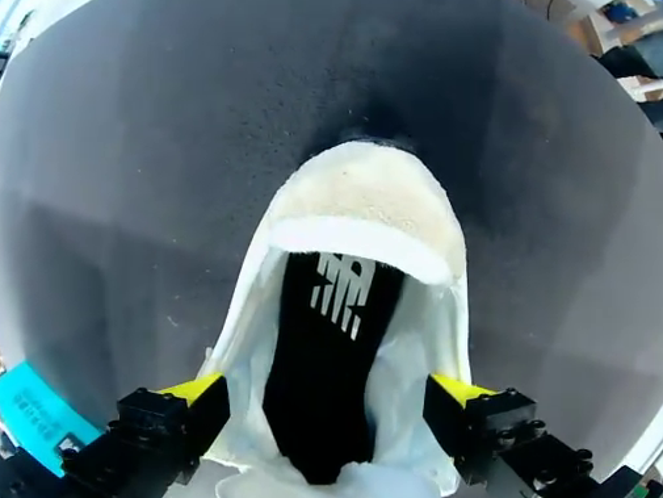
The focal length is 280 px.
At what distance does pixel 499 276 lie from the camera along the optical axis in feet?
0.56

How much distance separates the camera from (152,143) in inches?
6.86

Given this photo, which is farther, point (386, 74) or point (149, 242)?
point (149, 242)

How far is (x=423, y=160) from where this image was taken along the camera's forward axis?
0.538 feet

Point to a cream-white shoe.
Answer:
[363,214]

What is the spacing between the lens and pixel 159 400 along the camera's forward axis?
6.2 centimetres

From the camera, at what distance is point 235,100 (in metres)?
0.17

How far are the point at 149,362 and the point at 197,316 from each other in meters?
0.09

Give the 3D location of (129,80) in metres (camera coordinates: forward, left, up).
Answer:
(0.165, 0.178, 0.157)

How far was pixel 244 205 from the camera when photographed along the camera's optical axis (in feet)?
0.58

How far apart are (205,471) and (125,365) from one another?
167 mm

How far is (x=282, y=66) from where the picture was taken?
15.9 centimetres

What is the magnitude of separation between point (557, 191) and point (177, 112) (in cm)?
29.2

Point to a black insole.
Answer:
[323, 347]

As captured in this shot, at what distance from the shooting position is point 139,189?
18.1 centimetres

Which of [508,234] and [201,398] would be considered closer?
[201,398]

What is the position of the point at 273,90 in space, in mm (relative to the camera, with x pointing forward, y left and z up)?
(163, 38, 108)

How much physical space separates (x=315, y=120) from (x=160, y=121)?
0.405ft

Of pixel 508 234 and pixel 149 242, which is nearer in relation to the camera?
pixel 508 234
